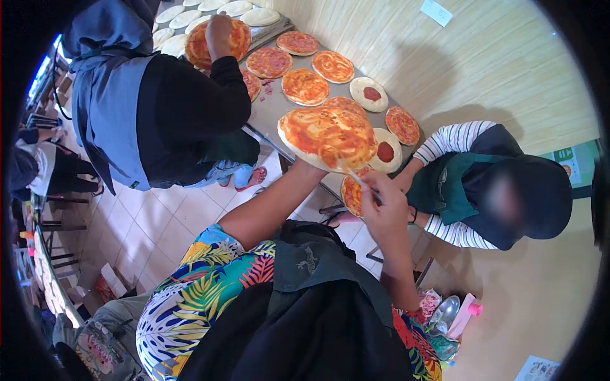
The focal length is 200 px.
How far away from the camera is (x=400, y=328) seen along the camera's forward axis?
0.212 metres

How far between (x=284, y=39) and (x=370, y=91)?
0.499 metres

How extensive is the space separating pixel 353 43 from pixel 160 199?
1.609m

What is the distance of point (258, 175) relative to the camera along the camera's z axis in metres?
1.321

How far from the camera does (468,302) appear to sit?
2.432 ft

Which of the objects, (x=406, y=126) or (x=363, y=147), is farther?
(x=406, y=126)

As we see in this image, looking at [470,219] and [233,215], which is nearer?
[233,215]

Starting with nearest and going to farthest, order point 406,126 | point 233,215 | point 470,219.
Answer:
1. point 233,215
2. point 470,219
3. point 406,126

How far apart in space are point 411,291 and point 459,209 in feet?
1.200

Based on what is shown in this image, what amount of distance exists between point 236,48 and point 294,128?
367mm

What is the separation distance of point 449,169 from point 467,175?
7.6 cm

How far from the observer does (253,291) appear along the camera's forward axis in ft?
0.596

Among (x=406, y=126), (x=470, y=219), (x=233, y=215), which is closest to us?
(x=233, y=215)

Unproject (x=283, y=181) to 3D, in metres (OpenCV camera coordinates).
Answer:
(-0.045, -0.034, 0.349)

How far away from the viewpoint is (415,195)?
753 mm

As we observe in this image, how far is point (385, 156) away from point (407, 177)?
163 mm

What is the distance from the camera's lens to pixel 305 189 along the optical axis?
1.126 ft

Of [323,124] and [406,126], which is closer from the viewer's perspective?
[323,124]

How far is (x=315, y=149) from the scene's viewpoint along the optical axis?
0.317 meters

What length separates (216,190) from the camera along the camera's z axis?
129.1 centimetres

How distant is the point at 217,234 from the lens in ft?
1.017

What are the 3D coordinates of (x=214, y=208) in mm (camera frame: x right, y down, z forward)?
(-660, 54, 1249)

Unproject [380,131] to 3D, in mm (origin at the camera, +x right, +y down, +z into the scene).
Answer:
(307, -293, 757)
